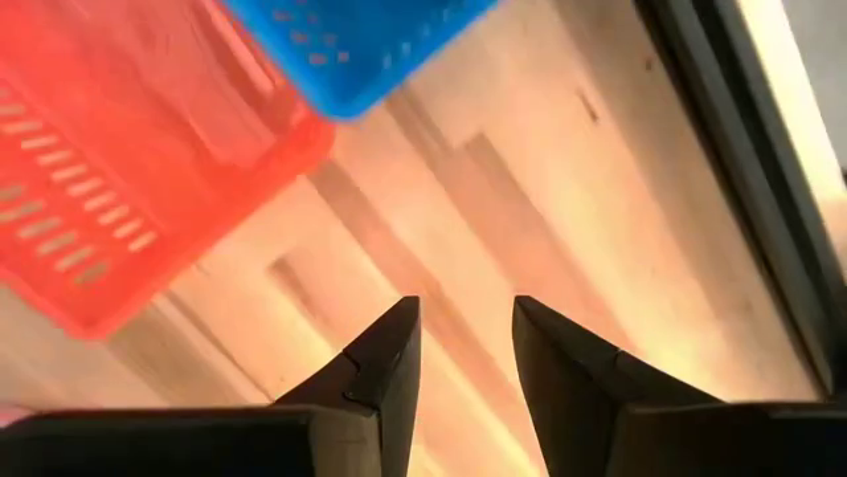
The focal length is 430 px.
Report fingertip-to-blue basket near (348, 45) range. 7.3 centimeters.
